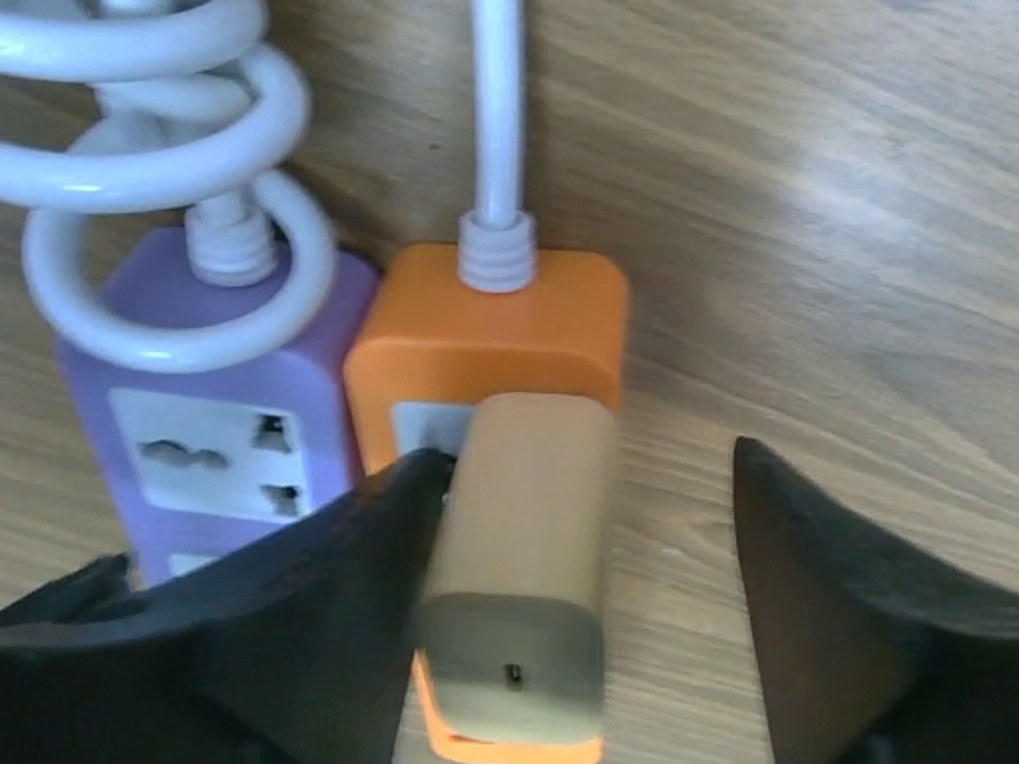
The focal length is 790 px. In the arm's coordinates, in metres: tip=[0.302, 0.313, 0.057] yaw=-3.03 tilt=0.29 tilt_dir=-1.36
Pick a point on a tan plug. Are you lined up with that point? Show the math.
Tan plug: pixel (532, 552)
Going straight down, the gripper lands at: (584, 459)
Error right in the image ≈ -0.006 m
Error up in the image ≈ 0.014 m (as if seen from straight overhead; perspective puts the point's pixel below the landing spot)
Image right, in the arm's axes = (cos(yaw), sin(yaw)) = (cos(-3.03), sin(-3.03)) = (-0.994, -0.111)
Image up, in the arm's axes = (-sin(yaw), cos(yaw)) = (0.111, -0.994)
Move = error right × image right + error up × image up = -0.006 × (-0.994, -0.111) + 0.014 × (0.111, -0.994) = (0.008, -0.013) m
Target = tip + move = (0.302, 0.313) + (0.008, -0.013) = (0.310, 0.300) m
Distance to move = √(0.008² + (-0.013)²) = 0.015 m
Lined up (within 0.02 m)? 0.015 < 0.02, so yes
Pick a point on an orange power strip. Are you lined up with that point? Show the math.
Orange power strip: pixel (492, 329)
Going straight down, the gripper lands at: (584, 459)
Error right in the image ≈ -0.015 m
Error up in the image ≈ 0.028 m
Image right, in the arm's axes = (cos(yaw), sin(yaw)) = (cos(-3.03), sin(-3.03)) = (-0.994, -0.111)
Image up, in the arm's axes = (-sin(yaw), cos(yaw)) = (0.111, -0.994)
Move = error right × image right + error up × image up = -0.015 × (-0.994, -0.111) + 0.028 × (0.111, -0.994) = (0.018, -0.026) m
Target = tip + move = (0.302, 0.313) + (0.018, -0.026) = (0.320, 0.287) m
Distance to move = √(0.018² + (-0.026)²) = 0.032 m
Lined up (within 0.02 m)? 0.032 ≥ 0.02, so no
